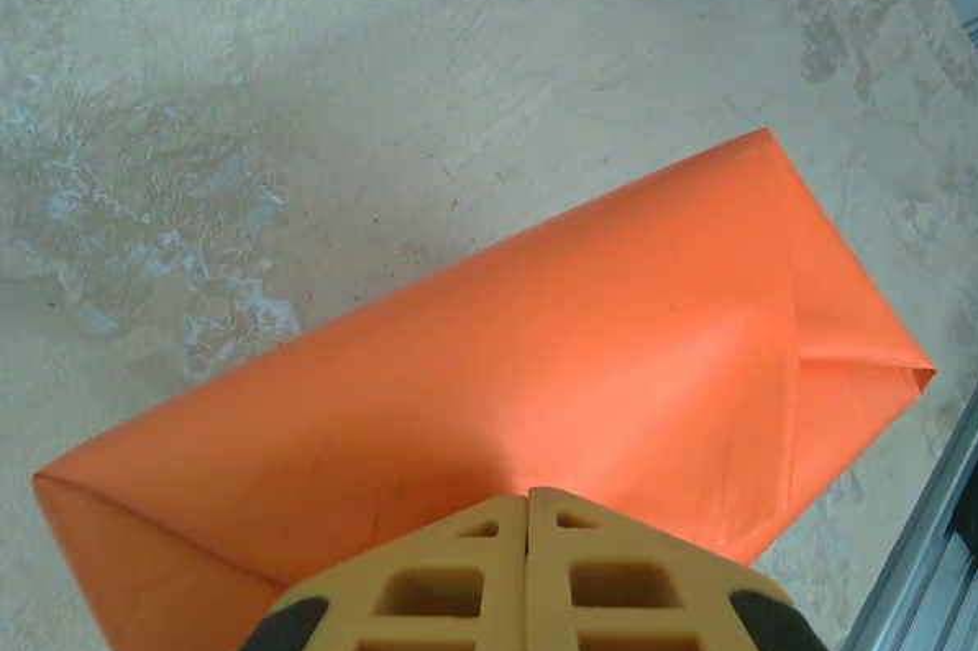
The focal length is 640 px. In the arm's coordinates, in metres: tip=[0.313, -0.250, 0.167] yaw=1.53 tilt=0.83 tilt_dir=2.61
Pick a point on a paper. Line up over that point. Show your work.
Paper: at (575, 373)
Going straight down, the gripper lands at: (325, 477)
Gap right in the image: about 0.008 m
Gap up in the image: about 0.021 m
Image right, in the arm's axes = (cos(yaw), sin(yaw)) = (cos(1.53), sin(1.53)) = (0.041, 0.999)
Image up, in the arm's axes = (-sin(yaw), cos(yaw)) = (-0.999, 0.041)
Move = gap right * image right + gap up * image up = 0.008 * (0.041, 0.999) + 0.021 * (-0.999, 0.041) = (-0.021, 0.009) m
Target = tip + move = (0.313, -0.250) + (-0.021, 0.009) = (0.292, -0.241) m
Length of the move = sqrt((-0.021)^2 + 0.009^2) = 0.023 m
Lined up before the move (within 0.02 m)? 0.023 >= 0.02, so no
